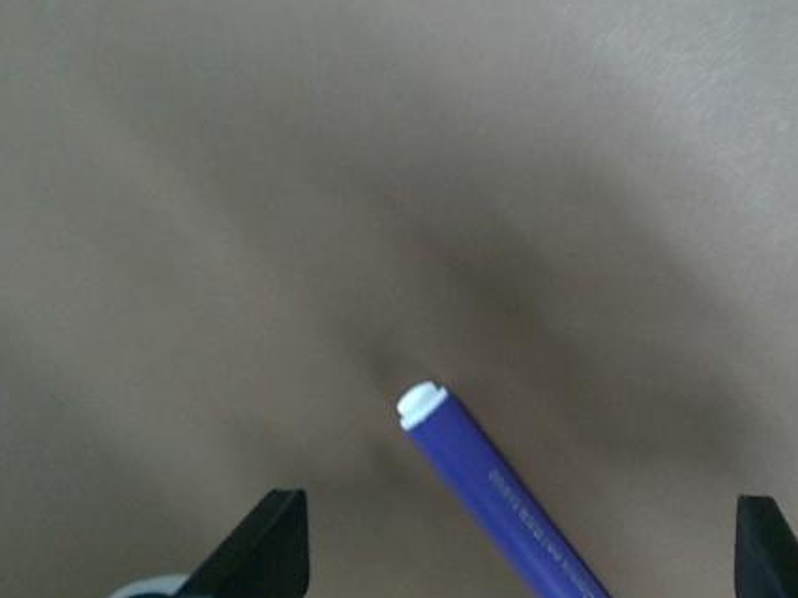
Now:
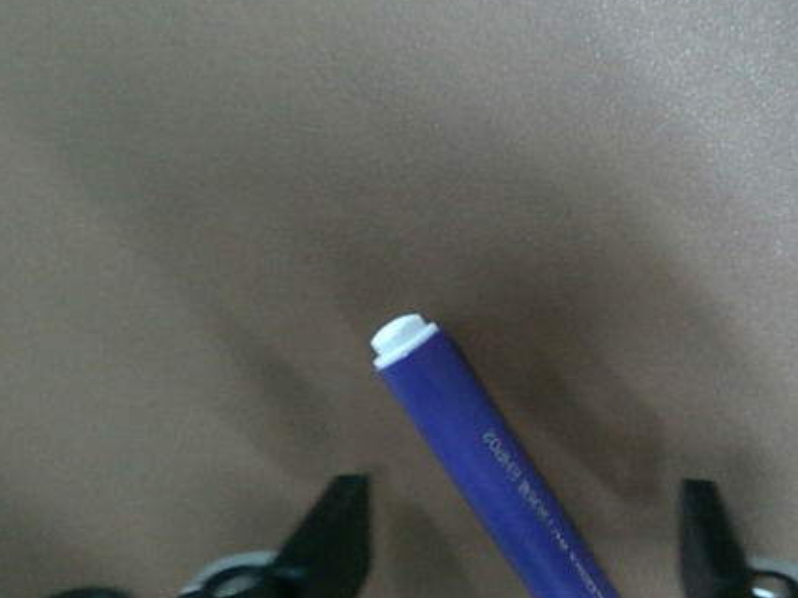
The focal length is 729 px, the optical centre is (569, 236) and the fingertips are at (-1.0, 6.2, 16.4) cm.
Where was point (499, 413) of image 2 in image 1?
[502, 457]
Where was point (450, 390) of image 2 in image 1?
[461, 444]
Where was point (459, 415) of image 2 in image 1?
[468, 460]
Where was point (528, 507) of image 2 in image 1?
[525, 529]
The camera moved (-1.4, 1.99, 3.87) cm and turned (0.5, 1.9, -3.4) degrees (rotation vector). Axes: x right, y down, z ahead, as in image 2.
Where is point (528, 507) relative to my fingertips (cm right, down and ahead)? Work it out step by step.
In image 1: (525, 529)
Lens distortion: small
With the camera's turn undone = (525, 529) rotated by (-0.5, -1.9, 3.4) degrees = (483, 533)
Parallax in x = 483 - 528 = -45 px
Pixels from centre = 483 - 569 = -86 px
Depth = (focal length × move right - pixels from centre × move ahead) / parallax = (729 × (-1.4) - (-86) × 3.87) / (-45) = (-1020.6 - (-332.82)) / (-45) = -687.78 / (-45) = 15.3 cm
Right of the camera = (x - centre x) × depth / focal length = (528 - 569) × 15.3 / 729 = -0.9 cm
Down from the camera = (y - centre y) × depth / focal length = (507 - 236) × 15.3 / 729 = 5.7 cm
Offset = (right, down, depth) - fingertips = (-0.9, 5.7, 15.3) - (-1.0, 6.2, 16.4) = (0.1, -0.5, -1.1) cm
Between the fingers? yes
